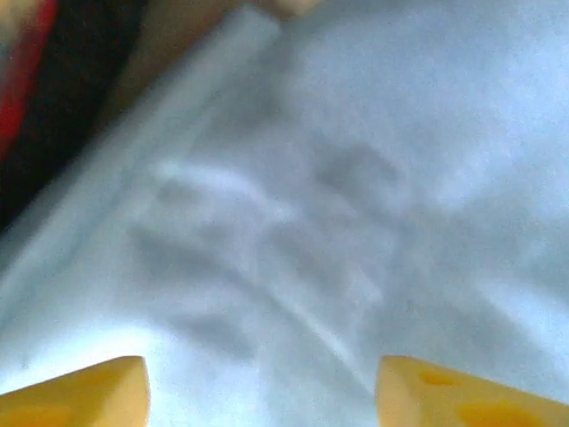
Prompt: Depth-wise, which is further back, the spot at pixel 232,382 or the spot at pixel 539,79?
Response: The spot at pixel 232,382

Prompt: Who's farther from the camera here, the spot at pixel 203,336 or the spot at pixel 84,401?
Response: The spot at pixel 203,336

Prompt: Tell me the distance from the viewpoint to the spot at pixel 148,184.
Response: Approximately 14.5 cm

Prompt: Quick one: depth of the spot at pixel 334,388?
Response: Approximately 14.6 cm

Prompt: How far from the camera would you say the spot at pixel 102,257 is?
Response: Approximately 15.5 cm

Prompt: Kindly provide the distance between the spot at pixel 539,79 and the spot at pixel 102,257.
Response: Approximately 13.9 cm

